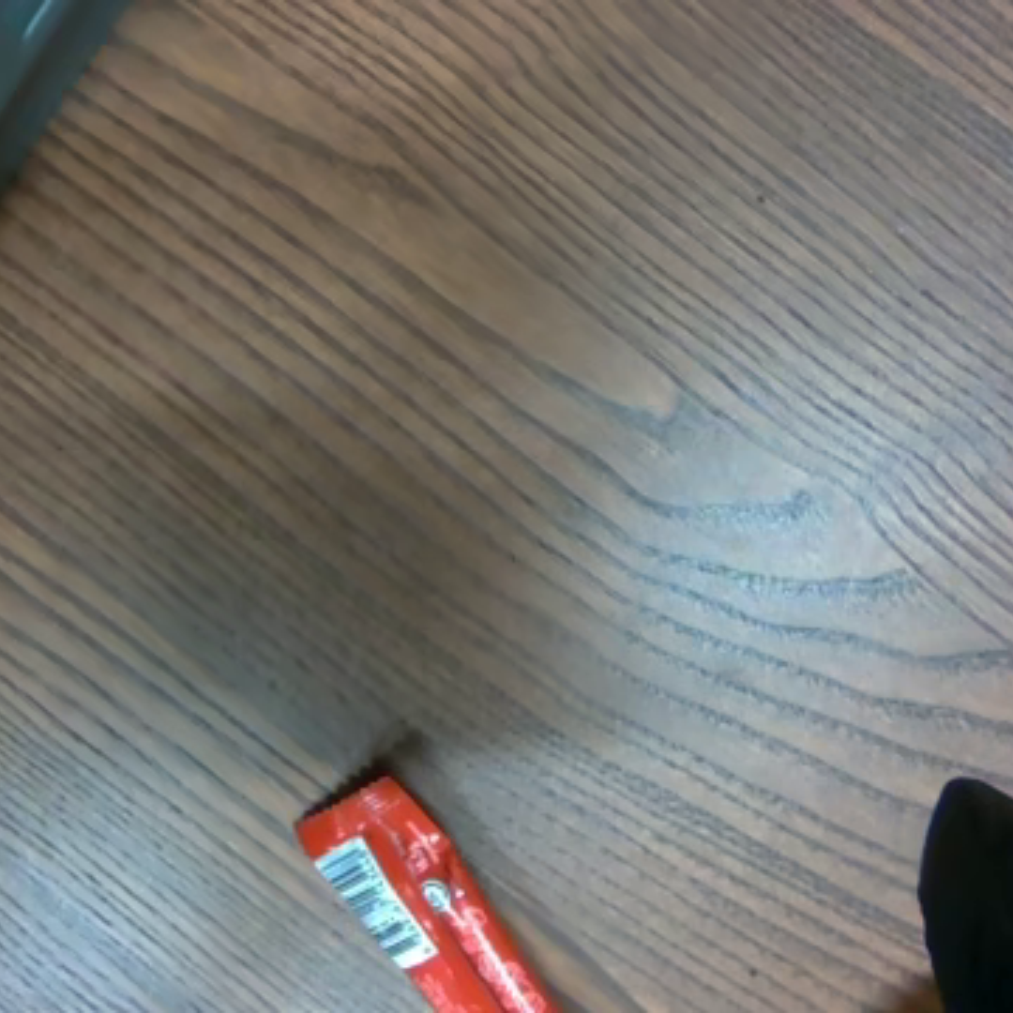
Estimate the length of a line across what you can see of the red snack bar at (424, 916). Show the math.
True span ~ 2.7 cm
Endpoints: (383, 950), (470, 880)
Span in the image = sqrt((470 - 383)**2 + (950 - 880)**2) = 112 px
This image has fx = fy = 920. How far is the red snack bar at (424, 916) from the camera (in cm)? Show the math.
Distance from the camera = focal length * true span / span in the image = 920 * 2.7 / 112 = 22.2 cm
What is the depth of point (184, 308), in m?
0.22
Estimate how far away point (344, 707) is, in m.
0.22
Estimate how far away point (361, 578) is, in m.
0.22
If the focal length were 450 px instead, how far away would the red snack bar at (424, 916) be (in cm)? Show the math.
Distance from the camera = focal length * true span / span in the image = 450 * 2.7 / 112 = 10.8 cm
